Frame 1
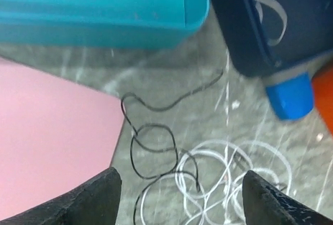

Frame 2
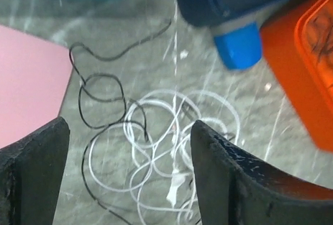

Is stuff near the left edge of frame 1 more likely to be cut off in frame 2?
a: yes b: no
a: yes
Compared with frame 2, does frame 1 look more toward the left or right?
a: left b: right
a: left
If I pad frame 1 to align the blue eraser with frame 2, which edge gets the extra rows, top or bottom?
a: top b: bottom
b: bottom
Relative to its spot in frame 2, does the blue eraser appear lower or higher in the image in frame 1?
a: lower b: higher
a: lower
